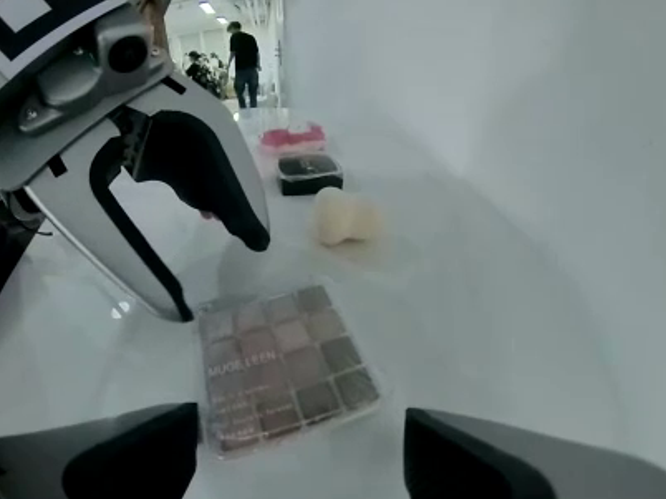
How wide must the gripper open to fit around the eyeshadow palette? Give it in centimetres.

about 8.3 centimetres

